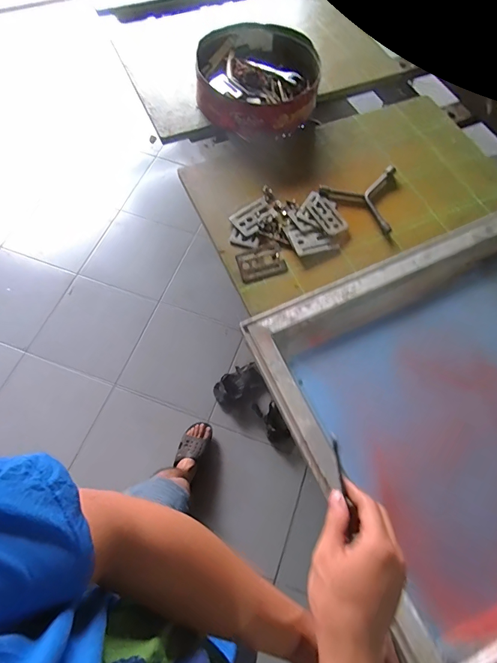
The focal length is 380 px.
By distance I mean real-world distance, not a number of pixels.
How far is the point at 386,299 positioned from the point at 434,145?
390mm

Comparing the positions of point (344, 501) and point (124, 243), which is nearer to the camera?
point (344, 501)

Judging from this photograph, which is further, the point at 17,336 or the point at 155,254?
the point at 155,254

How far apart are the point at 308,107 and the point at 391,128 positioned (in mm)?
173

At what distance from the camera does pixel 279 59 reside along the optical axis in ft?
2.705

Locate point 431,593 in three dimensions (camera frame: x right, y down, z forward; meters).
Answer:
(0.232, 0.331, 0.475)

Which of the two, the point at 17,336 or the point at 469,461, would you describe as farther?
the point at 17,336

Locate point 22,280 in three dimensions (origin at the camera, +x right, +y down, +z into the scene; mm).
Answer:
(-1022, -232, 1698)

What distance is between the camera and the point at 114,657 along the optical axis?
0.256 meters

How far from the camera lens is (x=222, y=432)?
56.20 inches

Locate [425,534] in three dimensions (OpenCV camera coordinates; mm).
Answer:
(242, 277, 513)

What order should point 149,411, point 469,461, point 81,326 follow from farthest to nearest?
point 81,326, point 149,411, point 469,461

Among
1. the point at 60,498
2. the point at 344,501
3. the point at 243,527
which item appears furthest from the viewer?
the point at 243,527

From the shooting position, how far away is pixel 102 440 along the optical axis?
4.690ft

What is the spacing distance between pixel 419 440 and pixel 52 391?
1.370 metres

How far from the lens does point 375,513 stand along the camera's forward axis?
344mm

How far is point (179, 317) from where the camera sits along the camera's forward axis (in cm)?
160.4

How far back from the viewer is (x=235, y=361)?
4.949 feet

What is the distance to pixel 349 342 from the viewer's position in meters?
0.597

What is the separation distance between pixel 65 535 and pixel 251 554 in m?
1.237

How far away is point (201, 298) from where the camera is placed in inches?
63.06

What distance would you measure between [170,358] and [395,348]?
3.746ft

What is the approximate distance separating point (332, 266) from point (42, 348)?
4.665ft
